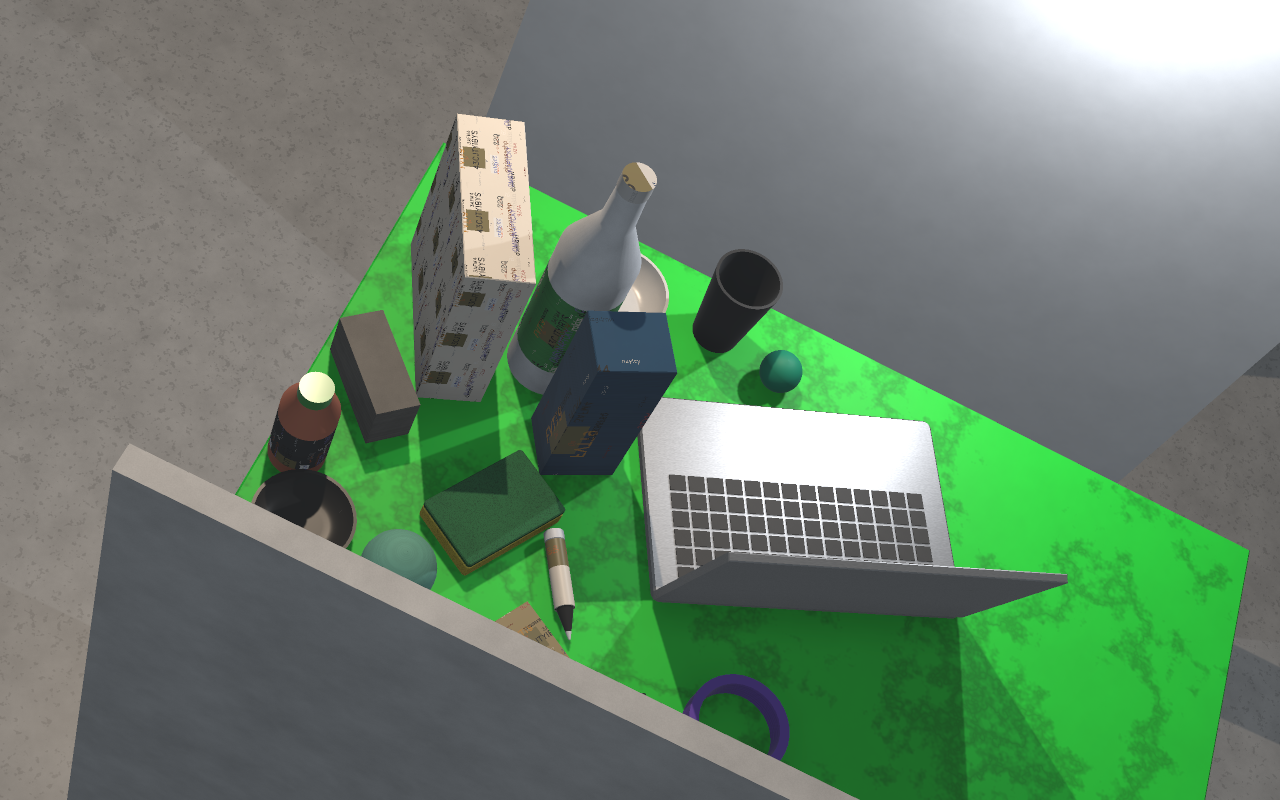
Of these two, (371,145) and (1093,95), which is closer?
(1093,95)

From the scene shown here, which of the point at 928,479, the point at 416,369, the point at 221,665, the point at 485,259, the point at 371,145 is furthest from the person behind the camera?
the point at 371,145

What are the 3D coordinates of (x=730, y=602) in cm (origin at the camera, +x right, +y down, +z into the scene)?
(8.3, 18.5, 165.0)

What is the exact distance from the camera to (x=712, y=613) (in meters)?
1.66

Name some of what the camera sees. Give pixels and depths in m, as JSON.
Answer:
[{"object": "sponge", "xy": [491, 512], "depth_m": 1.613}, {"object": "ball", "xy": [780, 371], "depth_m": 1.771}]

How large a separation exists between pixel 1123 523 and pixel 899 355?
561 mm

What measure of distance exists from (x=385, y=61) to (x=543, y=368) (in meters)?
1.39

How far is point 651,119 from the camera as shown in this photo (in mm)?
2185

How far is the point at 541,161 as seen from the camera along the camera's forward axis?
2.31 meters

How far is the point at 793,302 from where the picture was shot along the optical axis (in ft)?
7.73

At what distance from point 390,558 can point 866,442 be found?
0.52 metres

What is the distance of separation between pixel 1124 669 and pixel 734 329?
0.51 metres

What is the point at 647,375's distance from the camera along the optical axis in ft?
5.04

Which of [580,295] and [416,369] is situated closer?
[580,295]

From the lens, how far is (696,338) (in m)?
1.80

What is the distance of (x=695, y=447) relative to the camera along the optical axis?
1.73 meters

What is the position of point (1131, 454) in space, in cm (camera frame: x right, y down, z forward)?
(64.1, 7.1, 235.7)

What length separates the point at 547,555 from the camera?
1.62 m
